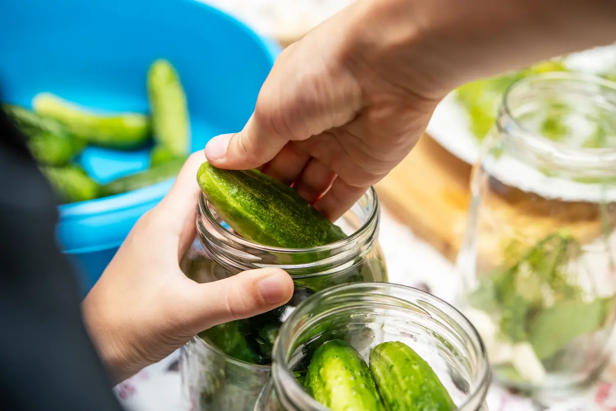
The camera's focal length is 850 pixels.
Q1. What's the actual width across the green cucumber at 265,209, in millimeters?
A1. 33 millimeters

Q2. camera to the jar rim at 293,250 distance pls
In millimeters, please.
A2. 413 millimeters

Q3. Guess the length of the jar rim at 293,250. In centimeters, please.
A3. 8.2 centimeters

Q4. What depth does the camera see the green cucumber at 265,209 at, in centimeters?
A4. 43.8 centimeters

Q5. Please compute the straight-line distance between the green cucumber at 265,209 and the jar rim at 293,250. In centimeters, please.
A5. 3.6 centimeters

